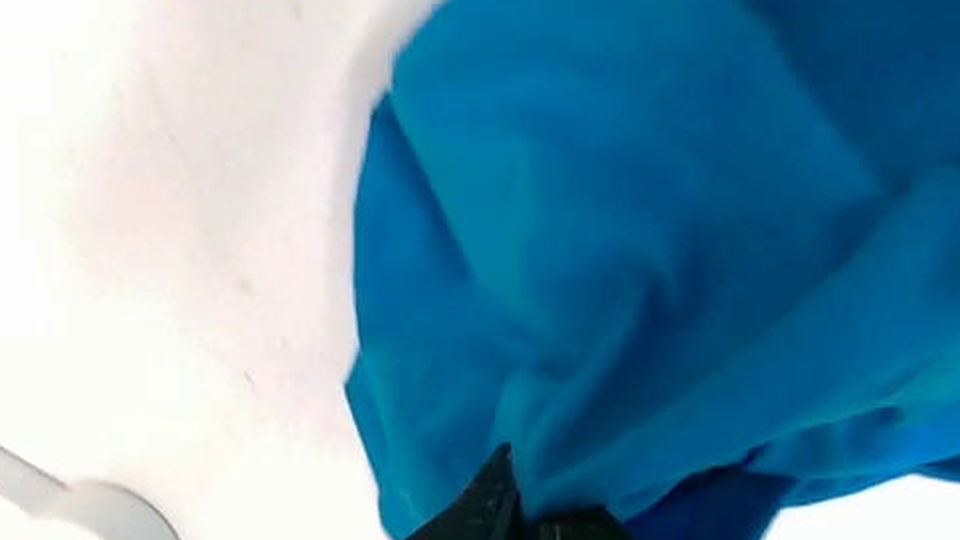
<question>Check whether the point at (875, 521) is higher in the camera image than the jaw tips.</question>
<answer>No.</answer>
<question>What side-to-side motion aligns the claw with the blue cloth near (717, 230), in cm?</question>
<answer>From here, 4.7 centimetres right.</answer>
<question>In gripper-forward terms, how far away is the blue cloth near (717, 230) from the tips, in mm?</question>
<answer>79 millimetres.</answer>
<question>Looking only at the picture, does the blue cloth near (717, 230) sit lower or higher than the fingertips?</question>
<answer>In the picture, the blue cloth near (717, 230) appears higher than the fingertips.</answer>
